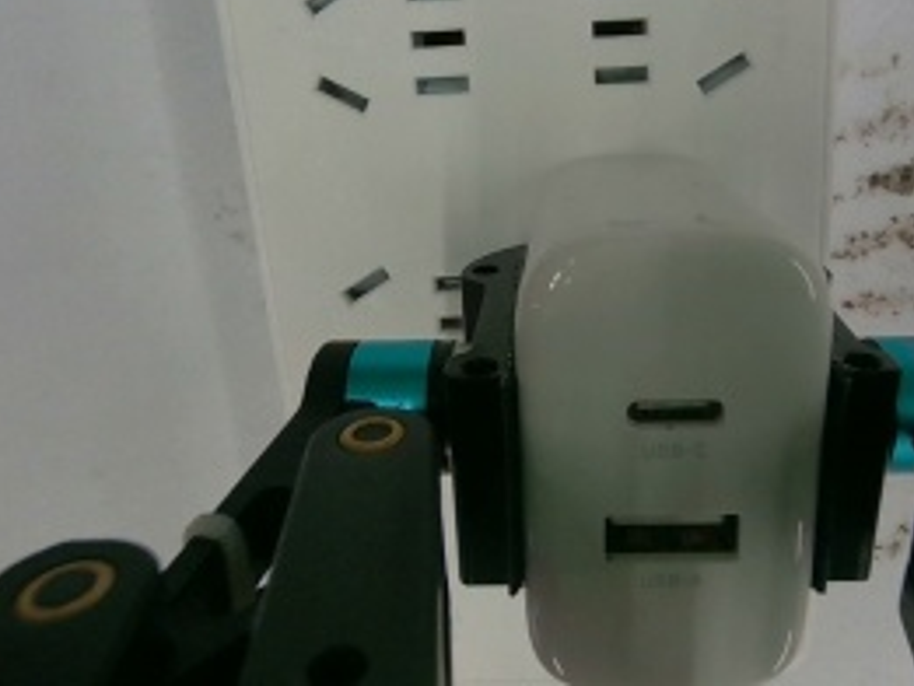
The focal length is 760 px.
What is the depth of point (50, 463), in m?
0.157
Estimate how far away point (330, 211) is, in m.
0.112
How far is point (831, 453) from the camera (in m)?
0.079
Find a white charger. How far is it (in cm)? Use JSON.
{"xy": [677, 320], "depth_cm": 7.1}
